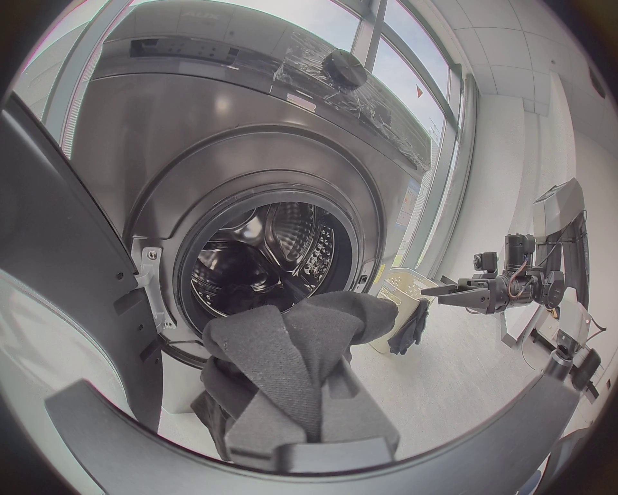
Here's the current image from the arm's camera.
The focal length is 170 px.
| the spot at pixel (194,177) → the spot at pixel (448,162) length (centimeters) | 232.3 |
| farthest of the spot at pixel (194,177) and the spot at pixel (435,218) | spot at pixel (435,218) |
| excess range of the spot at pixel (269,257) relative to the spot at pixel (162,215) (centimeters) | 42.4 |
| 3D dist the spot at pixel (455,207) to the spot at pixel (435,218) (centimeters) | 30.3 |
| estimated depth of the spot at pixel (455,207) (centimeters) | 155.0 |
